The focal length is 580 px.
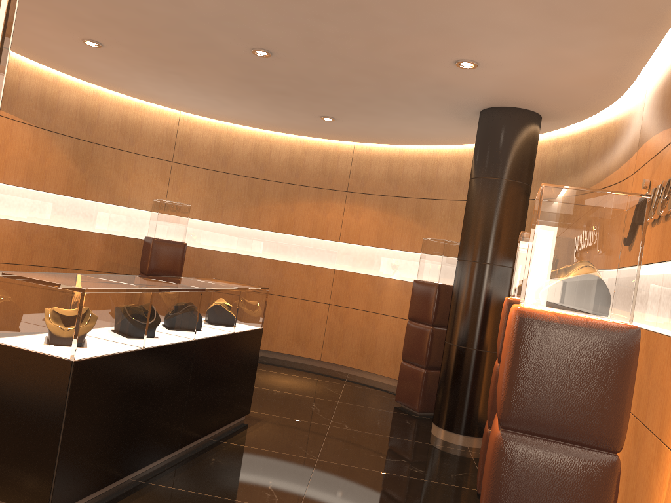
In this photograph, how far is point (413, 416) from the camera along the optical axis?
6451mm

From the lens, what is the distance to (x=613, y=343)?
2183mm

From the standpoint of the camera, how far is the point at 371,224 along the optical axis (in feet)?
27.3

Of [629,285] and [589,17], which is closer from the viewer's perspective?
[629,285]

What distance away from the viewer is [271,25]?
4544 mm

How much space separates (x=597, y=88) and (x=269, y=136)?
4.98 m

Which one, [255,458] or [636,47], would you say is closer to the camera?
[636,47]

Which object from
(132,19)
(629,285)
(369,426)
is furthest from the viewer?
(369,426)

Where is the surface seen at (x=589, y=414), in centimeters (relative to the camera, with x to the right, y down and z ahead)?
(96, 61, 219)

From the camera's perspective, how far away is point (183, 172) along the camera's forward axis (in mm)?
8327

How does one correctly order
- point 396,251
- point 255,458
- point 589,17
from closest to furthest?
point 589,17 → point 255,458 → point 396,251

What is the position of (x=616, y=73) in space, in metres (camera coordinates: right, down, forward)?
(2.14, -1.36, 4.42)

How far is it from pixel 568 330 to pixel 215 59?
4.53 metres

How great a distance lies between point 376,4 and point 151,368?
280cm

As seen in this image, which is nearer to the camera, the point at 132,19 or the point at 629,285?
the point at 629,285

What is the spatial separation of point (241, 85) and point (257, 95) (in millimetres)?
358

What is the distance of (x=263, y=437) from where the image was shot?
489 centimetres

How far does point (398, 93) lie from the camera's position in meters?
5.77

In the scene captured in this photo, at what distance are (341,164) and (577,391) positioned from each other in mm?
6649

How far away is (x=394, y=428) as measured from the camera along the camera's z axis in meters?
5.82

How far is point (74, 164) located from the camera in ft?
24.3

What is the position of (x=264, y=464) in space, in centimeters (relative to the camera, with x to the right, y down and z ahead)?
(-52, 157, 428)

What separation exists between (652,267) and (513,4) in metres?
1.84
